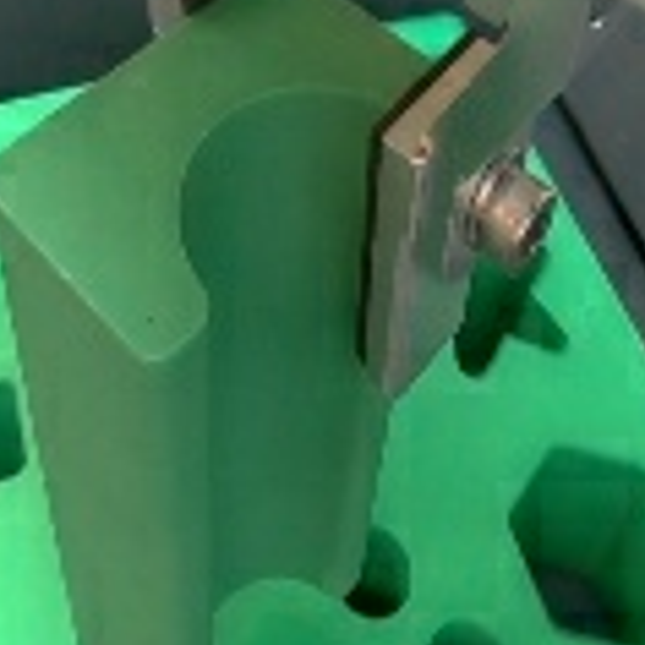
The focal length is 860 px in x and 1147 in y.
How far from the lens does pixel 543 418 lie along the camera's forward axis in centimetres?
26.2

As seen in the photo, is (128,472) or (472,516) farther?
(472,516)

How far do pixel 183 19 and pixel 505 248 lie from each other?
0.176ft

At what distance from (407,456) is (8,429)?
0.399 ft

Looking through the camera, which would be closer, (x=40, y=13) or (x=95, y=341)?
(x=95, y=341)

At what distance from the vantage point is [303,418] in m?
0.158

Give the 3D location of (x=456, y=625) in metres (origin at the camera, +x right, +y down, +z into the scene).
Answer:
(0.036, 0.061, 0.226)

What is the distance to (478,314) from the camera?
314 millimetres

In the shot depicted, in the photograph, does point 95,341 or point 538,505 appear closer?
point 95,341

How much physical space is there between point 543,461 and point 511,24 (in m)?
0.164

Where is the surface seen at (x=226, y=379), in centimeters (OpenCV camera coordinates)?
(-1.7, 0.8, 14.7)

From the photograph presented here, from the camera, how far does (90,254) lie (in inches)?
4.15

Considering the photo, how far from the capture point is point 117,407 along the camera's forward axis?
0.353ft

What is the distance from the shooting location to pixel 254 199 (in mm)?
129

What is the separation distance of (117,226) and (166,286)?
0.034 feet

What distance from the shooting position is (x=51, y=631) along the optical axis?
0.686 ft

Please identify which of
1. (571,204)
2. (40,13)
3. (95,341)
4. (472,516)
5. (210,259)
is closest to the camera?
(95,341)

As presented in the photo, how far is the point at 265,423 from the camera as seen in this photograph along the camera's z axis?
0.513ft

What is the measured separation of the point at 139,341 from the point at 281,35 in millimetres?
45

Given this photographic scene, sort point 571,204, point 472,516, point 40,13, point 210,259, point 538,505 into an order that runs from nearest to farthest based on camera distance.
1. point 210,259
2. point 472,516
3. point 538,505
4. point 40,13
5. point 571,204

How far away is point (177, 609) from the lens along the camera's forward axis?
0.418 ft

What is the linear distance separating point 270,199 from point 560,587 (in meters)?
0.195

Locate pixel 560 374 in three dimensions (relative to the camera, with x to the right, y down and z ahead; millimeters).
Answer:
(74, 13, 272)
